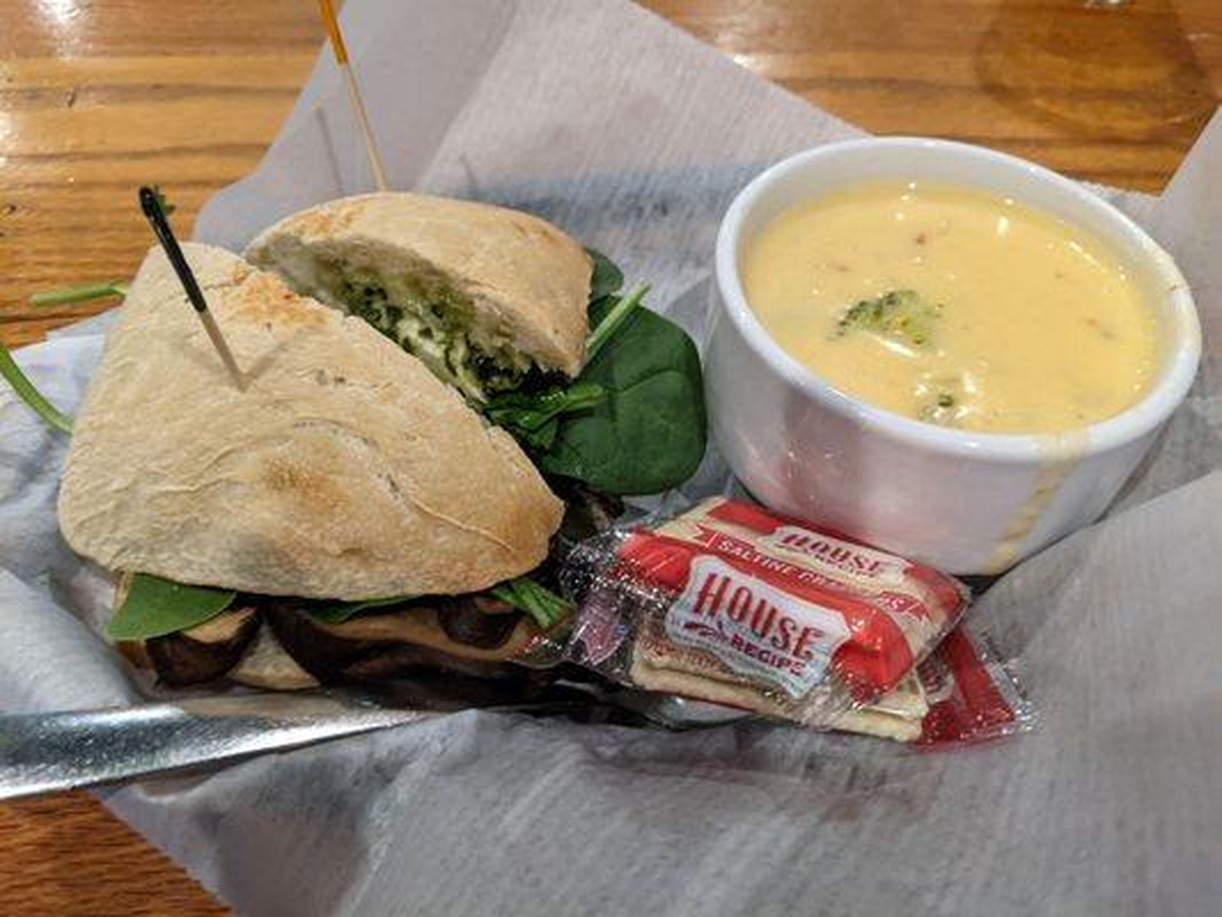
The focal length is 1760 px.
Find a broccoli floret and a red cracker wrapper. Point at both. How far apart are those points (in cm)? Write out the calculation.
Broccoli floret: pixel (893, 317), depth: about 43.1 cm
Red cracker wrapper: pixel (755, 613), depth: about 40.5 cm
Gap across the image: about 7.9 cm
Depth gap = 43.1 - 40.5 = 2.6 cm
Total distance = sqrt(gap across the image^2 + depth gap^2) = sqrt(7.9^2 + 2.6^2) = 8.3 cm
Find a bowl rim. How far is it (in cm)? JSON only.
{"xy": [945, 436], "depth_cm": 39.7}
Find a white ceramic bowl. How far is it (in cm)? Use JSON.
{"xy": [909, 455], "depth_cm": 40.1}
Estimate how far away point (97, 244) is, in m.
0.549
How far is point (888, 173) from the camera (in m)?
0.468
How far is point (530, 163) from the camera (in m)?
0.526
